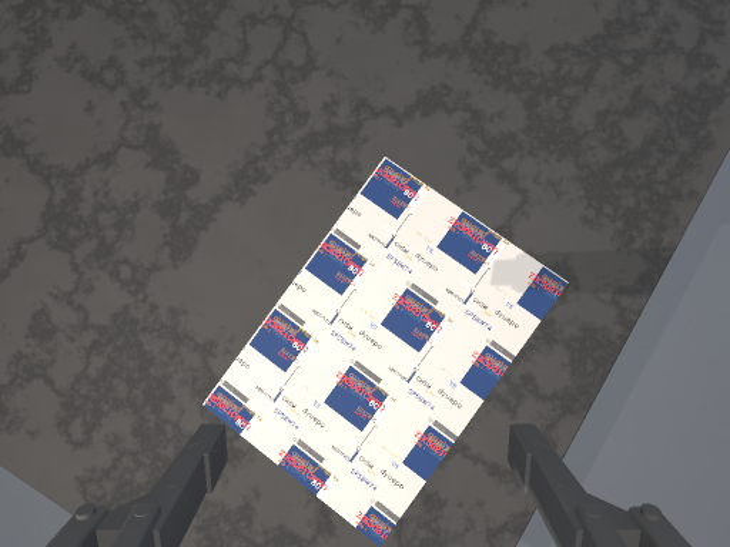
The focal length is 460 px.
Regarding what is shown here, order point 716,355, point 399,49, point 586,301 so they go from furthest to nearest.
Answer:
point 716,355, point 399,49, point 586,301

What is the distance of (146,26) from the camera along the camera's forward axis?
480 mm

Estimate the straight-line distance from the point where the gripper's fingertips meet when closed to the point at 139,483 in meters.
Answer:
0.373

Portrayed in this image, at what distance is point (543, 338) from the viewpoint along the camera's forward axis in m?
0.422

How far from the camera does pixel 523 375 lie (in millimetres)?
420

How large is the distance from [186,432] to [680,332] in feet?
3.443

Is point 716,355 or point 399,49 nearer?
point 399,49

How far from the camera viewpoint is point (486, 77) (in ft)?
1.470

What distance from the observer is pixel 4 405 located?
454 mm

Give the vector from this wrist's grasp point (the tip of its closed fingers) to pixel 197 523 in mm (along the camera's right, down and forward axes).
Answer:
(-158, 173, 264)

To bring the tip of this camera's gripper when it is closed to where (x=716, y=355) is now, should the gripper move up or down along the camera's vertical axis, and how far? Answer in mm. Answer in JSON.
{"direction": "down", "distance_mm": 119}

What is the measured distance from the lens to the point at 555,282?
16.75 inches

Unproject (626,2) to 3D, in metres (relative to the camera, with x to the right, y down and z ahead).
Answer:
(0.253, -0.263, 0.445)

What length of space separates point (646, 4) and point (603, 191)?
189mm

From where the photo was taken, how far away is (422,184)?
44.3 cm

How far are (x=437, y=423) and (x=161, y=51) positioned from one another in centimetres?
46.3

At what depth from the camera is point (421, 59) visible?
45.4 cm

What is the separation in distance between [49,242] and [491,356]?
0.452 meters

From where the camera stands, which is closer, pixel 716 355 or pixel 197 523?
pixel 197 523

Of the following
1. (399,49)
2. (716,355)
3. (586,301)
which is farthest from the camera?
(716,355)

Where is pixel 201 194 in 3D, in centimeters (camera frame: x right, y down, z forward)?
(-16.3, -7.9, 45.9)

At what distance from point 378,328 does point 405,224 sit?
103 mm

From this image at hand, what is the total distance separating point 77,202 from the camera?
0.467 m

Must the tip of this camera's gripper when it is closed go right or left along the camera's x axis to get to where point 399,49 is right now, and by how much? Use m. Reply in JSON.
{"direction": "right", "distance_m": 0.034}

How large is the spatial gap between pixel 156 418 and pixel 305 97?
1.136ft

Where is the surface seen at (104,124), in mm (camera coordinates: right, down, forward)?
(-268, -154, 473)
